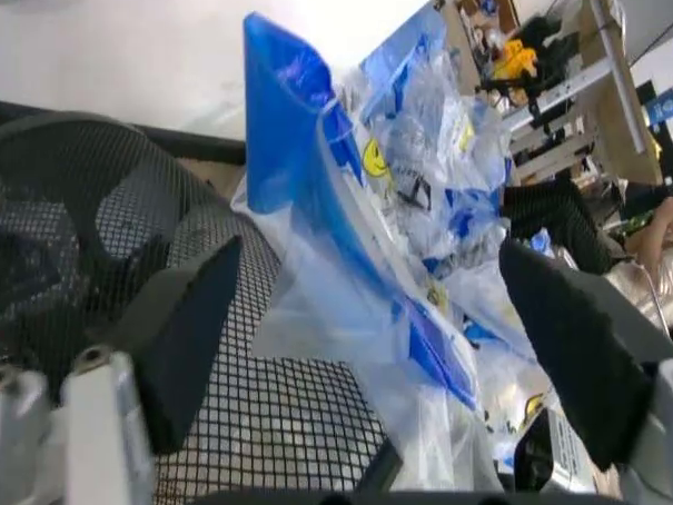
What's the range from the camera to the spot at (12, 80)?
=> I'd estimate 14.2 inches.
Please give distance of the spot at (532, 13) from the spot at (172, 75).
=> I get 182.1 inches.
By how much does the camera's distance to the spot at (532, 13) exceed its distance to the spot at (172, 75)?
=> About 139.0 inches further away.
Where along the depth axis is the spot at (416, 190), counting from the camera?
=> The spot at (416, 190) sits about 33.1 inches away.
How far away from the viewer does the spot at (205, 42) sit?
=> 16.2 inches or so.
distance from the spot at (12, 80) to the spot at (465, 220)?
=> Approximately 34.2 inches.
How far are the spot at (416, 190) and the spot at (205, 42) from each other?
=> I get 21.6 inches.
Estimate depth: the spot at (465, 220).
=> I'd estimate 36.6 inches.
